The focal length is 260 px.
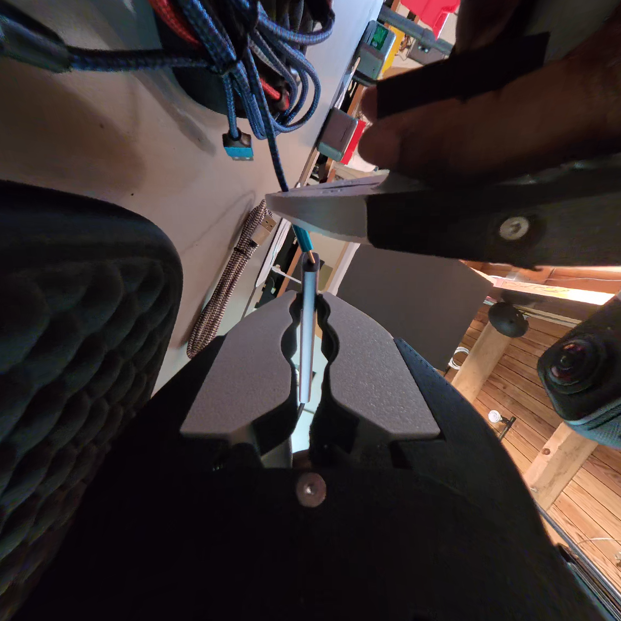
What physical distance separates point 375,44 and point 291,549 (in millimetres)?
740

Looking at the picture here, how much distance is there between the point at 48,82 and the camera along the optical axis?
0.188ft

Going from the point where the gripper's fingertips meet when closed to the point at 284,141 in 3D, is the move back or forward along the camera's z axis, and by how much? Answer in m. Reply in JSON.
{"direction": "forward", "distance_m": 0.127}

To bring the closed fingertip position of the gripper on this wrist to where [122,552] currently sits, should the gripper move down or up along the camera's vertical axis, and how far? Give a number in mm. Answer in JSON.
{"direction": "down", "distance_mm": 47}

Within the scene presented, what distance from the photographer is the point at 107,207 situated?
78 millimetres

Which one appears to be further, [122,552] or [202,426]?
[202,426]

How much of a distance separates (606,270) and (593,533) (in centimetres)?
219.2

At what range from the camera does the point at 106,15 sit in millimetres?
63

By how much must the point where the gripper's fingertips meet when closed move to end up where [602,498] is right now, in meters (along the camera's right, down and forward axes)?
(2.134, 1.382, 1.762)

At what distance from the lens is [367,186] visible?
0.090 m

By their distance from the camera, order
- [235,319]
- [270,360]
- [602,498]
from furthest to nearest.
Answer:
[602,498] → [235,319] → [270,360]

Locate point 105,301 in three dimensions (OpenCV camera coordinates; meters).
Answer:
(-0.060, -0.002, 0.076)

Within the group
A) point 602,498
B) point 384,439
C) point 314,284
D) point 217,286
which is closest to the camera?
point 384,439

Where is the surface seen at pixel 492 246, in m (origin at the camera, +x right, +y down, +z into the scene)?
(0.043, -0.015, 0.062)

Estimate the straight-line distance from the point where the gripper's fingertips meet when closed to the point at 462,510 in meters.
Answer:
0.111

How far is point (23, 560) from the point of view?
0.300 ft

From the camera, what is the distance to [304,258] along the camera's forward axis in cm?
12.8

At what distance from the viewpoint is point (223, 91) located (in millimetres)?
102

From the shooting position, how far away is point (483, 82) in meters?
0.063

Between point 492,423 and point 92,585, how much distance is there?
3647 millimetres

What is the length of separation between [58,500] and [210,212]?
157 millimetres

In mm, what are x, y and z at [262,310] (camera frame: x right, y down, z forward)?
(-20, 0, 110)

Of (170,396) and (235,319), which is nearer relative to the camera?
(170,396)

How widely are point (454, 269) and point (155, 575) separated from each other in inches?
29.62

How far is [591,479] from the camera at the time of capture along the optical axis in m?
1.996

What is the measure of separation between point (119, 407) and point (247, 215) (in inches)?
7.92

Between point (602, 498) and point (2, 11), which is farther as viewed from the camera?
point (602, 498)
